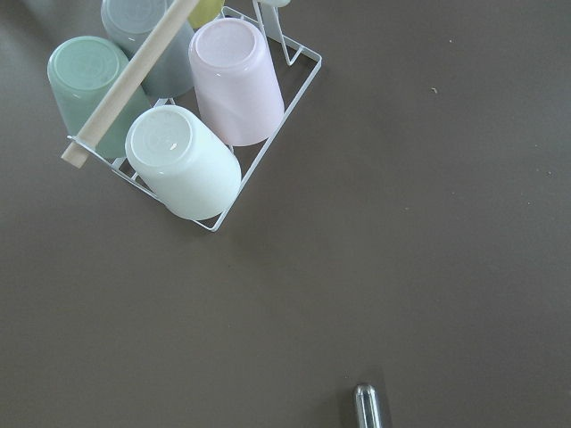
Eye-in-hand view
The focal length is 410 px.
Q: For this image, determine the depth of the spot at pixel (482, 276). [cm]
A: 42.0 cm
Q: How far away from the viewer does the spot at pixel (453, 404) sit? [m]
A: 0.399 m
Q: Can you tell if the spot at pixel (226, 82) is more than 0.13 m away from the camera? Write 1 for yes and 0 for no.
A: 1
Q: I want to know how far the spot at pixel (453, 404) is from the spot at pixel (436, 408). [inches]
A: 0.7 in
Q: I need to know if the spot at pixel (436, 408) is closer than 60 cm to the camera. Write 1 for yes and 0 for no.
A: 1
